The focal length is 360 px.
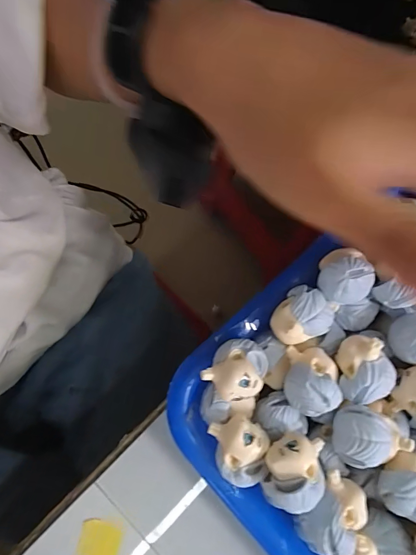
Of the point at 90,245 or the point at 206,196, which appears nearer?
the point at 90,245

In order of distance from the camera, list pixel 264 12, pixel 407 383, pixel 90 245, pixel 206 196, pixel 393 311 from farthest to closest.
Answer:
pixel 206 196, pixel 90 245, pixel 393 311, pixel 407 383, pixel 264 12

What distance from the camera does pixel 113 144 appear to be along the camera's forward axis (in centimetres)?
80.3

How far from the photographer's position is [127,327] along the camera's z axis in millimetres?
319

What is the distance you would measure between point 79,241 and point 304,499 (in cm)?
25.1

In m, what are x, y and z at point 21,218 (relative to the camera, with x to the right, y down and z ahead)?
(-0.147, -0.046, 0.281)

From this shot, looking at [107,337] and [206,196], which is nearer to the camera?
[107,337]

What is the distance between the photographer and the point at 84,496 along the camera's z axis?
0.18 meters

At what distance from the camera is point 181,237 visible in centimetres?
90.6

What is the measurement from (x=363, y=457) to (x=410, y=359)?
0.155 feet

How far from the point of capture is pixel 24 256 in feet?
0.91

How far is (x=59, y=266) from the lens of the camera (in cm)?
29.5

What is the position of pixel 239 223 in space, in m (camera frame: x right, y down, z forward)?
(0.074, -0.126, 0.842)

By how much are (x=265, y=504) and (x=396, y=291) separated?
111 mm

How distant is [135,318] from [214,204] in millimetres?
568

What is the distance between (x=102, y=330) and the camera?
314 mm

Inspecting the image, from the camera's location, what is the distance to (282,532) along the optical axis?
0.16 metres

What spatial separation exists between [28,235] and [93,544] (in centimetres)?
21.1

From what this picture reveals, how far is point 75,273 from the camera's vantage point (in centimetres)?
30.0

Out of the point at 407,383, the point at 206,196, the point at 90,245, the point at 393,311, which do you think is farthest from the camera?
the point at 206,196

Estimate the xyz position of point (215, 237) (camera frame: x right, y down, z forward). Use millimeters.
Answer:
(19, -99, 877)

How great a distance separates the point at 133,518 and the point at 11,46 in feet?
0.85

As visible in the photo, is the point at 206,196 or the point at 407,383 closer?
the point at 407,383
